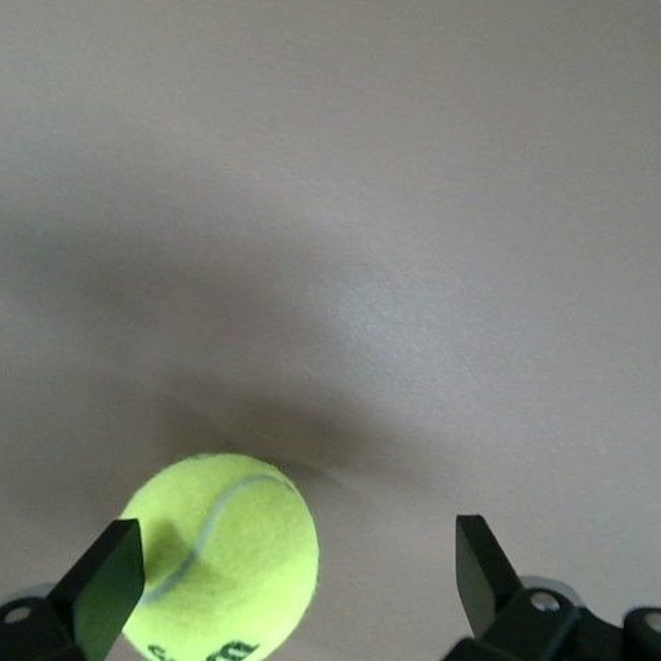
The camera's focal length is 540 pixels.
fingers -> the tennis ball at 226,523: lateral, vertical, depth? Measure in mm.
Left: 21 mm, then up: 6 mm, then back: 10 mm
